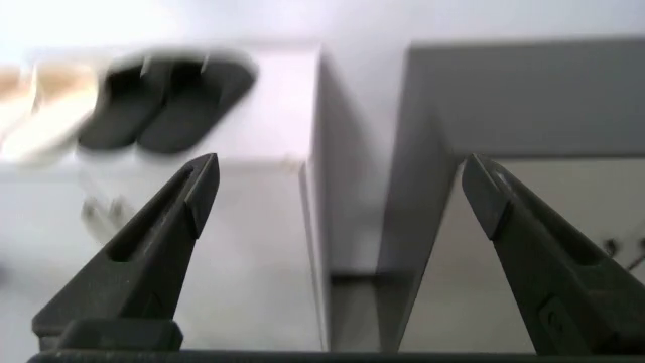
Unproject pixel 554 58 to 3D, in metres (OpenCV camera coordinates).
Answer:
(0.412, -0.213, 0.569)

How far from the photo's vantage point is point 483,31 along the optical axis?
63.1cm

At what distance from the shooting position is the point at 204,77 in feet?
1.654

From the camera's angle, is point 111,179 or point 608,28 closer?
point 111,179

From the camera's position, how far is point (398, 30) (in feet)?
2.057

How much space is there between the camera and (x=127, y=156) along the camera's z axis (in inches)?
16.26

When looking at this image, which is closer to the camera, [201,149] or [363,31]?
[201,149]

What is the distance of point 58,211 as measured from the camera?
0.500 metres

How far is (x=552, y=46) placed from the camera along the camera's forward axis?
599mm

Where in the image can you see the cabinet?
[252,202]

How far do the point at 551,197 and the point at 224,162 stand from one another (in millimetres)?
463

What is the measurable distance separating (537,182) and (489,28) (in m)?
0.347

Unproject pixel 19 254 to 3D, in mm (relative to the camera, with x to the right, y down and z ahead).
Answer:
(-571, 141, 616)

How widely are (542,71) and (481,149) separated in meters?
0.250

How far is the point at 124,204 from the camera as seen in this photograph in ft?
1.584

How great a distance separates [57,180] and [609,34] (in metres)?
0.992

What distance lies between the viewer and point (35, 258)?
0.627 metres
